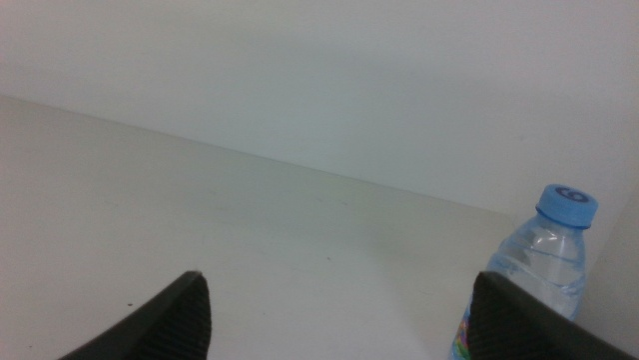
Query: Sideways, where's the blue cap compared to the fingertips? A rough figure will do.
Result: Right by 0.13 m.
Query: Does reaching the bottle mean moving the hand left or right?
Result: Right.
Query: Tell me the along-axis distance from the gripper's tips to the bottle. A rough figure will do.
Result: 0.14 m.
